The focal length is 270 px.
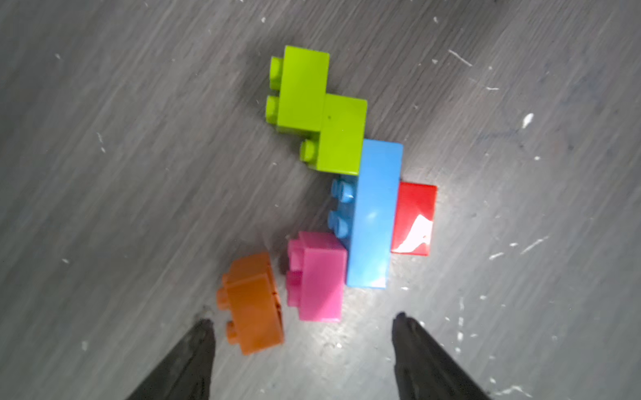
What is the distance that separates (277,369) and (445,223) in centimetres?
12.4

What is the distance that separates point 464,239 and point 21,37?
0.250 m

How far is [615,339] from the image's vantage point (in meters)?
0.205

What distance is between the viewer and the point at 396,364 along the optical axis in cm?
10.4

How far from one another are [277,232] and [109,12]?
0.428 feet

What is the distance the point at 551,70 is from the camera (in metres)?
0.173

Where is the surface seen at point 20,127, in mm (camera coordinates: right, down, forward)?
(-142, -32, 116)

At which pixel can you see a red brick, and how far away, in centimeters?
(415, 218), 13.2 centimeters

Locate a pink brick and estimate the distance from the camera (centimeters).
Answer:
(319, 275), 12.3 centimeters

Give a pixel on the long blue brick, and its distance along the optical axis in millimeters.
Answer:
(372, 216), 124 millimeters

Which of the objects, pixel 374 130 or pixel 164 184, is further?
pixel 374 130

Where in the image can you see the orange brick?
[252,303]

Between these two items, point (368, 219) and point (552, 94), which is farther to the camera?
point (552, 94)

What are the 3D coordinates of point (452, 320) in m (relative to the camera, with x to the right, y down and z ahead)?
(0.078, 0.067, 0.177)

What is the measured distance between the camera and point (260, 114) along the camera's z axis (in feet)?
0.455

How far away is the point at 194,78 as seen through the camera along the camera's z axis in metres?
0.130

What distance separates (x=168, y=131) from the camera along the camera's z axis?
0.427 feet

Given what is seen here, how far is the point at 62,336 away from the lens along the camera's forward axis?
0.429 ft

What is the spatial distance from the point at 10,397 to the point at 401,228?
206mm

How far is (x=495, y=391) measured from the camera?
18.9 centimetres
